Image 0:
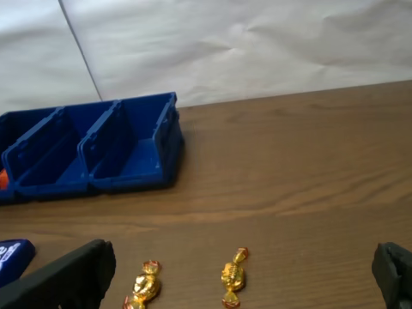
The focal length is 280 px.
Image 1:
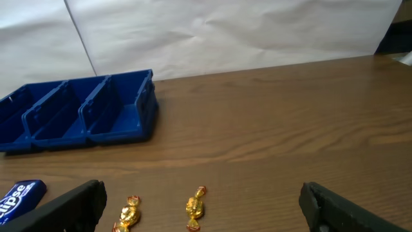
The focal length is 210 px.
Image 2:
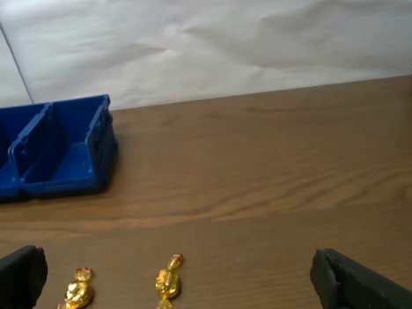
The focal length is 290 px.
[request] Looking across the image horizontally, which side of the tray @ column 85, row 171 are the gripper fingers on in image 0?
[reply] right
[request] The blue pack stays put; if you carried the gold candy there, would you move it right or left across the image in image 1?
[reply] left
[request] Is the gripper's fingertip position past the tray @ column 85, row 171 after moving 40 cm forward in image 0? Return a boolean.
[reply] true
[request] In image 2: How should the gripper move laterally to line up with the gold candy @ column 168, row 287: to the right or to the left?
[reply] left
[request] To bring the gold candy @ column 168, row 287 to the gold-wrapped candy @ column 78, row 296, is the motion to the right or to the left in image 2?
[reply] left
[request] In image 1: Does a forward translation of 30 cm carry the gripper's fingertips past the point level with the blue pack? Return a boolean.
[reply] true
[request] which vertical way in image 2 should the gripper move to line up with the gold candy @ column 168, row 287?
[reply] down
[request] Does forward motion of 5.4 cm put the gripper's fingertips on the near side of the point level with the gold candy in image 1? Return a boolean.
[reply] true
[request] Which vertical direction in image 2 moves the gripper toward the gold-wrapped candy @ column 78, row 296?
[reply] down
